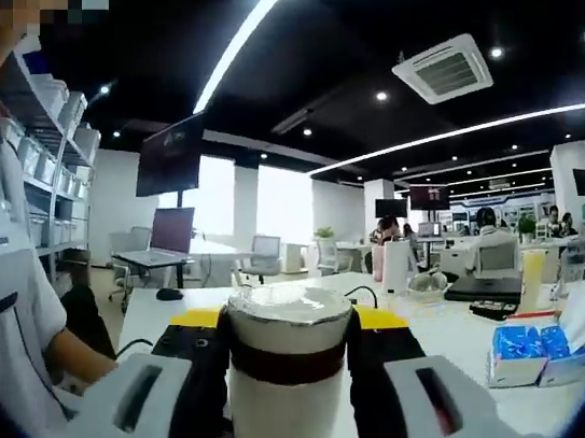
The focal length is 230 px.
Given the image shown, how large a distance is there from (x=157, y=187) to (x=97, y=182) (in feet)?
13.048

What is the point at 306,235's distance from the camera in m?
6.035

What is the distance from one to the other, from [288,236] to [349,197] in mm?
2272

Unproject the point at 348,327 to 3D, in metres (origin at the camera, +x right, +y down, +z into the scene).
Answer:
(0.025, 0.049, 0.091)

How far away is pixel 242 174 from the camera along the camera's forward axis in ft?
17.236

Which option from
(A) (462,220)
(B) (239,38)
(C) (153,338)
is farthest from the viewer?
(A) (462,220)

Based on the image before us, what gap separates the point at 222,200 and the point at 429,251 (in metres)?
4.176

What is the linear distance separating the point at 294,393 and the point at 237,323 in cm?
4.2

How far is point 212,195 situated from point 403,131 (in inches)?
163.51

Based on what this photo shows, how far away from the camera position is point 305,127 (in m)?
4.013

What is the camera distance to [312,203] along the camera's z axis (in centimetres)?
615.6

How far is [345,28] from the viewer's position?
1.639 metres

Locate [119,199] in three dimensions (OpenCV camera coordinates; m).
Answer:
(-3.439, -0.329, 3.537)

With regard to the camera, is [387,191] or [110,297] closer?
[110,297]

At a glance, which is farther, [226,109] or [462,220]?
[462,220]

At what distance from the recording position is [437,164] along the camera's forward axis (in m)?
4.935

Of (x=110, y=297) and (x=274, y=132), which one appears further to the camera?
(x=274, y=132)

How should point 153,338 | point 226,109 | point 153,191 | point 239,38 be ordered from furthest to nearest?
point 226,109 > point 239,38 > point 153,191 > point 153,338

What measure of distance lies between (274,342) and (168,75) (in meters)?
3.351

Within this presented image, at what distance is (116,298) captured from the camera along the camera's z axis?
2241 mm

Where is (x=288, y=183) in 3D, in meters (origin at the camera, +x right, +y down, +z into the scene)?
(-0.111, -0.942, 5.969)

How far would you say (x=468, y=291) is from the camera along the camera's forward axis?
1.889 feet

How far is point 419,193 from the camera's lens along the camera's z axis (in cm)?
279.5
